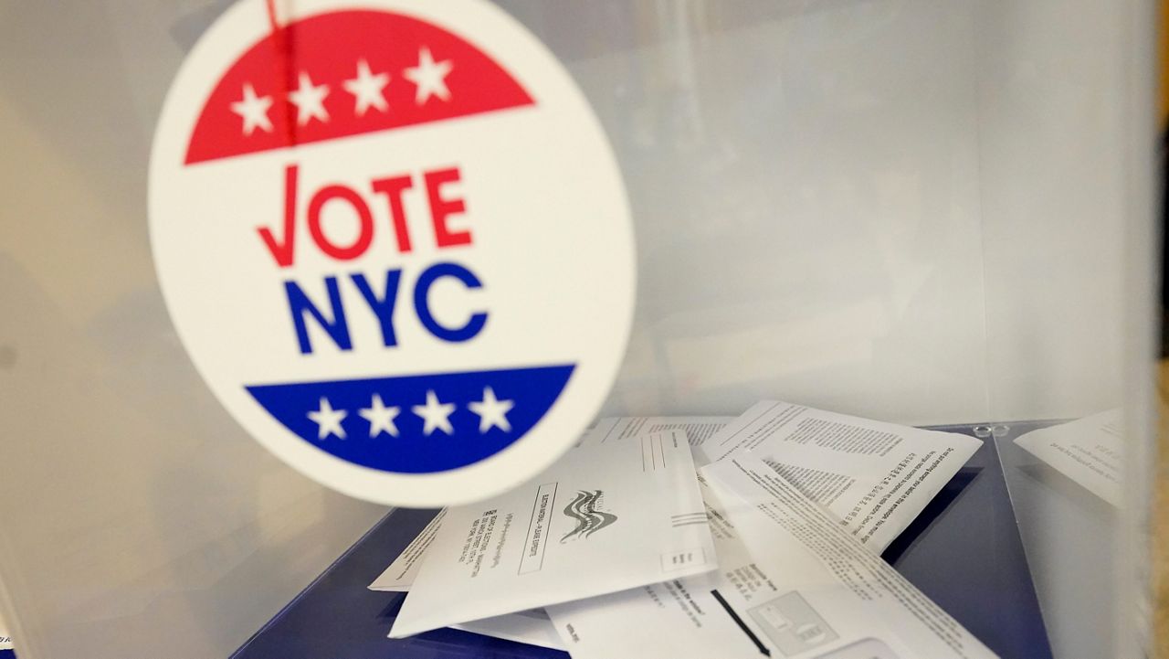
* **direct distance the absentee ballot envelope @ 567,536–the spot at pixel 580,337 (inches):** 7.4
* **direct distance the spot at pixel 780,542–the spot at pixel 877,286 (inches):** 8.4
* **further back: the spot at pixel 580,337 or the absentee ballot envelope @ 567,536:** absentee ballot envelope @ 567,536
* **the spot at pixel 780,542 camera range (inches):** 21.1
